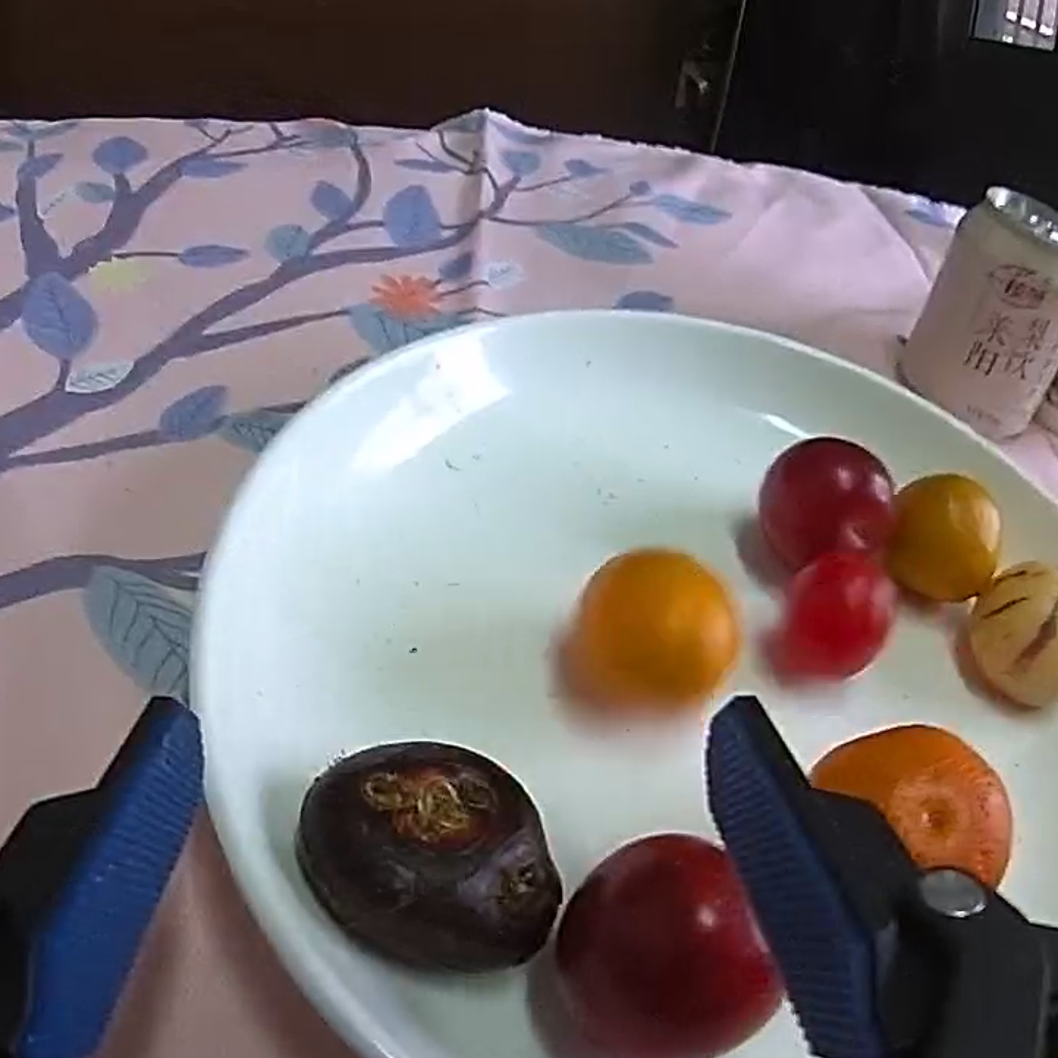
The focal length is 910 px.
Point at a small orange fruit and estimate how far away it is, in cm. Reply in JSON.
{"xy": [655, 628], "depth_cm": 19.3}
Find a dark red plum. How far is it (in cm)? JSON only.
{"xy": [825, 501], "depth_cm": 22.3}
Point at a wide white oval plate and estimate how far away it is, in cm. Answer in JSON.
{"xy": [451, 487], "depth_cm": 24.1}
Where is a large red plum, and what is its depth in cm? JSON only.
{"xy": [662, 953], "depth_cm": 12.4}
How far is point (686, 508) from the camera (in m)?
0.26
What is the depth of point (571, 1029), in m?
0.14
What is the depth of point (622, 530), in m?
0.25
